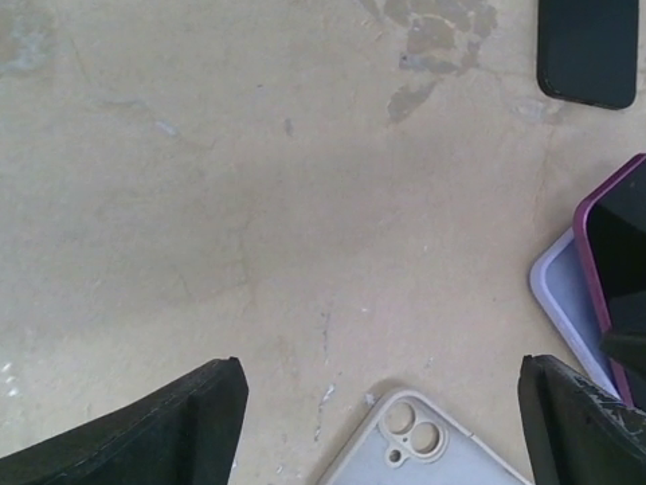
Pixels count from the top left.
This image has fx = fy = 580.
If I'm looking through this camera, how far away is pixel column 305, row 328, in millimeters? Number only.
275
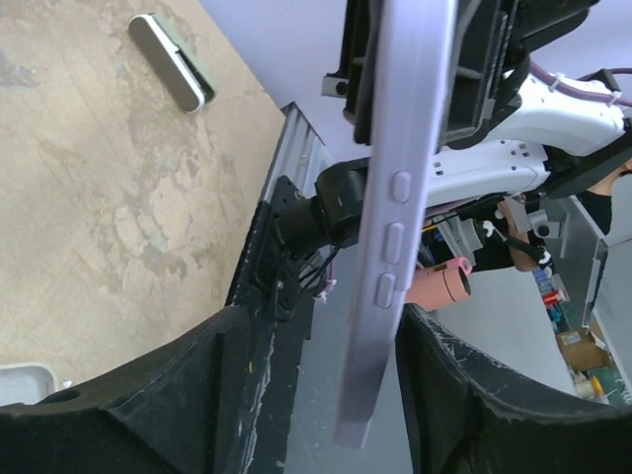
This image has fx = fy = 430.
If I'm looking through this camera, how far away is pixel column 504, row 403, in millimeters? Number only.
66
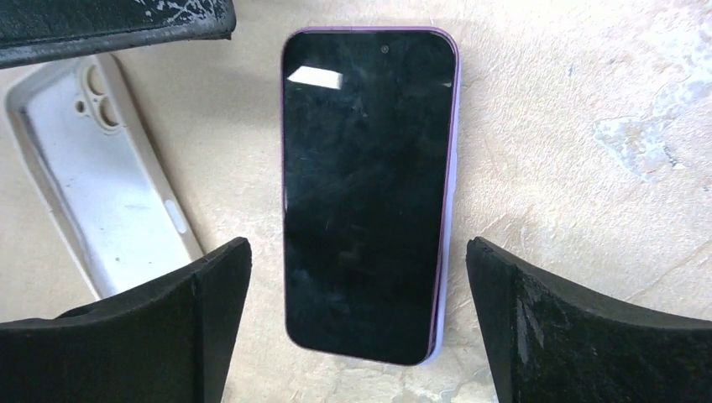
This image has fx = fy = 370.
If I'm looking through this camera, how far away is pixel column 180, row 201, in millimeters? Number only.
199
